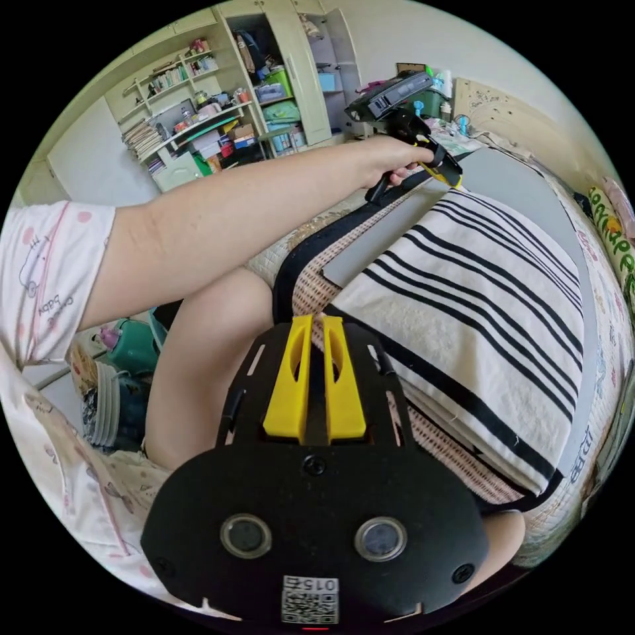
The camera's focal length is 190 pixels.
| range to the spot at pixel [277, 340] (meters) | 0.098 |
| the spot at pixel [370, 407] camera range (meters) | 0.066 |
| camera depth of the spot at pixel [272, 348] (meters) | 0.094 |
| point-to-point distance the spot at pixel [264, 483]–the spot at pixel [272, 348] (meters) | 0.063 |
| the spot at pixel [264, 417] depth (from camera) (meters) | 0.063 |
